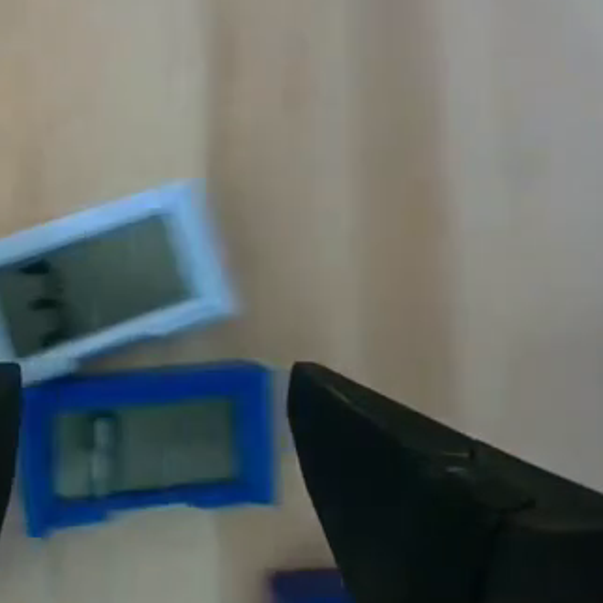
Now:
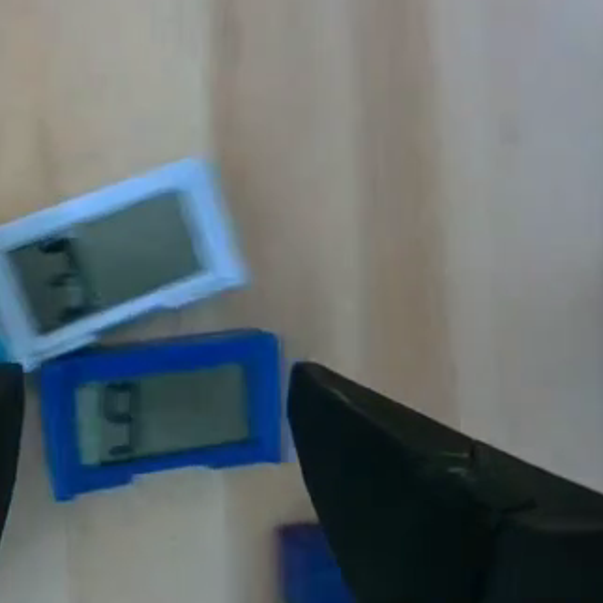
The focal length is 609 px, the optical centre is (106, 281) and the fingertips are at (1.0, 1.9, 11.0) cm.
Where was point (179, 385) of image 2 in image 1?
[164, 418]
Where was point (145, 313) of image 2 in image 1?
[128, 340]
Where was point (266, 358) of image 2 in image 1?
[257, 391]
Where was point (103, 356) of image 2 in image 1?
[84, 385]
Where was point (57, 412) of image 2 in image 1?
[33, 442]
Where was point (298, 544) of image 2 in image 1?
[292, 595]
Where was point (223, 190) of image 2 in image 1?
[214, 214]
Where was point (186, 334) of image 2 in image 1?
[171, 364]
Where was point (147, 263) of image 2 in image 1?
[131, 288]
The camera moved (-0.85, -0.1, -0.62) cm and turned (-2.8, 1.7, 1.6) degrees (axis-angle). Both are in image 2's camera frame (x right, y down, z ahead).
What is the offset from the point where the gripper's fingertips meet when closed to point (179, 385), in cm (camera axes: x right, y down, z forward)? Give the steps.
In image 1: (164, 418)
Lens distortion: small
Corrected for the turn = (164, 418) rotated by (2.8, -1.7, -1.6) degrees = (149, 385)
Shift in x = 149 - 179 = -30 px
Pixels from centre = 149 - 106 = 43 px
Depth = (focal length * move right - pixels from centre * move ahead) / shift = (609 * (-0.85) - 43 * (-0.62)) / (-30) = (-517.65 - (-26.66)) / (-30) = -490.99 / (-30) = 16.4 cm
Right of the camera = (x - centre x) * depth / focal length = (179 - 106) * 16.4 / 609 = 2.0 cm
Down from the camera = (y - centre y) * depth / focal length = (385 - 281) * 16.4 / 609 = 2.8 cm
Offset = (right, down, depth) - fingertips = (2.0, 2.8, 16.4) - (1.0, 1.9, 11.0) = (1.0, 0.9, 5.4) cm
Would the fingertips close on that exact spot? no
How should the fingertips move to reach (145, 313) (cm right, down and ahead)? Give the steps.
In image 1: (128, 340)
Lens distortion: small
Corrected for the turn = (128, 340) rotated by (2.8, -1.7, -1.6) degrees = (111, 310)
Shift in x = 111 - 145 = -34 px
Pixels from centre = 111 - 106 = 5 px
Depth = (focal length * move right - pixels from centre * move ahead) / shift = (609 * (-0.85) - 5 * (-0.62)) / (-34) = (-517.65 - (-3.1)) / (-34) = -514.55 / (-34) = 15.1 cm
Right of the camera = (x - centre x) * depth / focal length = (145 - 106) * 15.1 / 609 = 1.0 cm
Down from the camera = (y - centre y) * depth / focal length = (313 - 281) * 15.1 / 609 = 0.8 cm
Offset = (right, down, depth) - fingertips = (1.0, 0.8, 15.1) - (1.0, 1.9, 11.0) = (0.0, -1.1, 4.1) cm
Would the fingertips close on that exact spot? no
